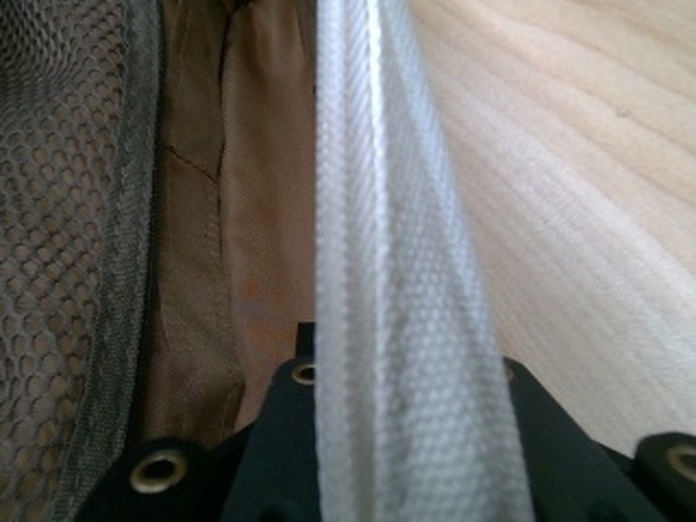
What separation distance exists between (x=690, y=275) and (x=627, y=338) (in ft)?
0.085

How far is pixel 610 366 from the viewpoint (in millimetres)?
132

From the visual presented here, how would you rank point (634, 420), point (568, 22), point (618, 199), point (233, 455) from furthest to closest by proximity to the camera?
point (568, 22), point (618, 199), point (634, 420), point (233, 455)

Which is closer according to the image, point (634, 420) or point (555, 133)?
point (634, 420)

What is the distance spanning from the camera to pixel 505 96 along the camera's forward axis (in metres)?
0.168

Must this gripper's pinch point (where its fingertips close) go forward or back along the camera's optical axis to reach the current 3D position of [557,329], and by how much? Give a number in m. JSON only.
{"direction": "forward", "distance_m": 0.025}

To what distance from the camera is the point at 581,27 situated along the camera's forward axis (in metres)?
0.172

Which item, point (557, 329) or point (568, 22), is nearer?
point (557, 329)

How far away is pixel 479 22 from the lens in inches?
7.14

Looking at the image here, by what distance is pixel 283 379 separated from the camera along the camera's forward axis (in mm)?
77

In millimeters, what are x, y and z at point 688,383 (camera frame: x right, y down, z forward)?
(90, 32, 127)

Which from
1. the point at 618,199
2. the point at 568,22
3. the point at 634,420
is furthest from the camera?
the point at 568,22

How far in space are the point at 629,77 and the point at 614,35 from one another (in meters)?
0.019

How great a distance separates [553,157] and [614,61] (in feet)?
0.142

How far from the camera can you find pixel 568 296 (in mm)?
140

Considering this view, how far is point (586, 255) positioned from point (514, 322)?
30 mm

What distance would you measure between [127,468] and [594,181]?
0.149 metres

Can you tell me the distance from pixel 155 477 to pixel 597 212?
0.461 feet

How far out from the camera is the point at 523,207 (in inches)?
5.99

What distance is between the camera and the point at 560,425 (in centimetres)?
6.7

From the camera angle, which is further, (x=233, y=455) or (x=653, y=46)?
(x=653, y=46)

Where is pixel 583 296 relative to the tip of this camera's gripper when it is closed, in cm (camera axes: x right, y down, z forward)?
(6.4, 0.4, 2.7)

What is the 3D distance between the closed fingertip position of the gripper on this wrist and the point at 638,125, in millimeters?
110

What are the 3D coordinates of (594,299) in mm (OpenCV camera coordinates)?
(71, 11, 139)

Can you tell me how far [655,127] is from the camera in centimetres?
15.3

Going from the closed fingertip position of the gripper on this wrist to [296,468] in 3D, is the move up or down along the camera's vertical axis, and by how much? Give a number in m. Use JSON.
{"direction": "down", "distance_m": 0.020}

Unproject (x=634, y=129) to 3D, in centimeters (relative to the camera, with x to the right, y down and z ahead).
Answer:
(9.2, -4.2, 15.4)
